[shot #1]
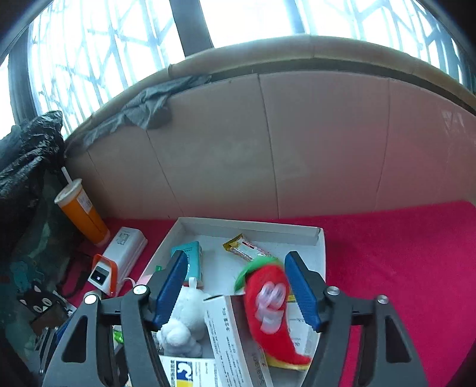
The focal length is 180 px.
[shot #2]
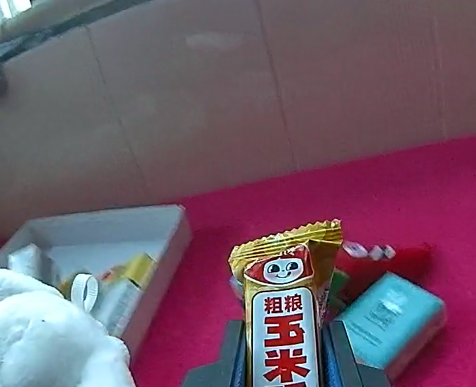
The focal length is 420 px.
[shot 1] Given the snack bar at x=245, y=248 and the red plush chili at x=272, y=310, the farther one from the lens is the snack bar.
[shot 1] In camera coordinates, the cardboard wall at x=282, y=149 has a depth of 258 mm.
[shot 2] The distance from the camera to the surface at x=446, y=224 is 361 mm.
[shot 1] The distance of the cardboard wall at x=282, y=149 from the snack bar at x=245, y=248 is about 162 mm.
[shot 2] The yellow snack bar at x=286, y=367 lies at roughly 100 mm from the camera.
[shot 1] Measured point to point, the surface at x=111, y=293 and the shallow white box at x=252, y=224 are 283 mm apart.
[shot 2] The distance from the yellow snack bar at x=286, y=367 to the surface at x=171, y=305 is 292 mm.
